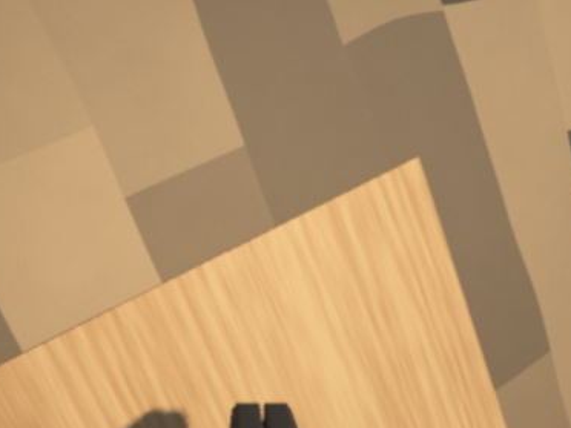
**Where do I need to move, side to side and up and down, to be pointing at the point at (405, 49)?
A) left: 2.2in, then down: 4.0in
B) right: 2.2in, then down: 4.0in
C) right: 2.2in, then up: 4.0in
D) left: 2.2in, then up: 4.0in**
C

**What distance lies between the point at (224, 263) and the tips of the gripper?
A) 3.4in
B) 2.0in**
B

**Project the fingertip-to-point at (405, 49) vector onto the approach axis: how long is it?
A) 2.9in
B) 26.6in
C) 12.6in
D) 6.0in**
A

